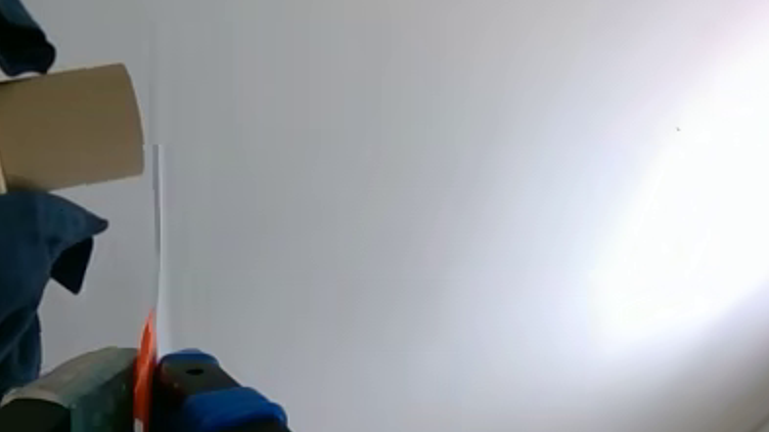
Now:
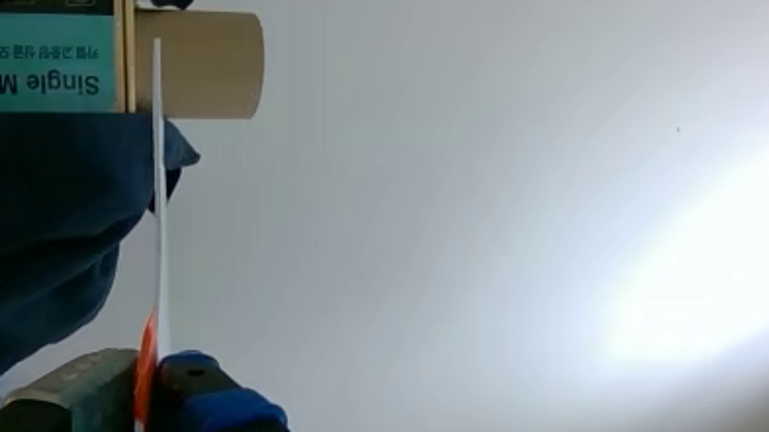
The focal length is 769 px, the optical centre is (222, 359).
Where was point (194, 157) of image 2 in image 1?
[100, 223]
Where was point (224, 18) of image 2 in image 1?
[86, 74]
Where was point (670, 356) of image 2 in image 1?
[676, 321]
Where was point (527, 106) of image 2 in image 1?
[465, 98]
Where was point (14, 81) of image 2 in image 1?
out of view
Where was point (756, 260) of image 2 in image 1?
[742, 208]
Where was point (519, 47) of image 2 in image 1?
[443, 41]
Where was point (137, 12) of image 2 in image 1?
out of view
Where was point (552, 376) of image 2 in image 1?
[559, 363]
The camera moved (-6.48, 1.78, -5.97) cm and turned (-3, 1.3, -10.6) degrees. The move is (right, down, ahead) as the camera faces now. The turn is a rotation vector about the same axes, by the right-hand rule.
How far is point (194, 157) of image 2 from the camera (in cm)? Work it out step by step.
In image 1: (100, 223)
Lens distortion: small
Corrected for the turn = (100, 223) rotated by (3, -1.3, 10.6) degrees = (112, 159)
Shift in x = 112 − 194 = -82 px
Pixels from centre = 112 − 222 = -110 px
Depth = (focal length × move right − pixels from centre × move ahead) / shift = (769 × (-6.48) − (-110) × (-5.97)) / (-82) = (-4983.12 − 656.7) / (-82) = -5639.82 / (-82) = 68.8 cm
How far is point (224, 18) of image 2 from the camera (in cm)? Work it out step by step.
In image 1: (86, 74)
Lens distortion: small
Corrected for the turn = (86, 74) rotated by (3, -1.3, 10.6) degrees = (125, 4)
Shift in x = 125 − 224 = -99 px
Pixels from centre = 125 − 222 = -97 px
Depth = (focal length × move right − pixels from centre × move ahead) / shift = (769 × (-6.48) − (-97) × (-5.97)) / (-99) = (-4983.12 − 579.09) / (-99) = -5562.21 / (-99) = 56.2 cm
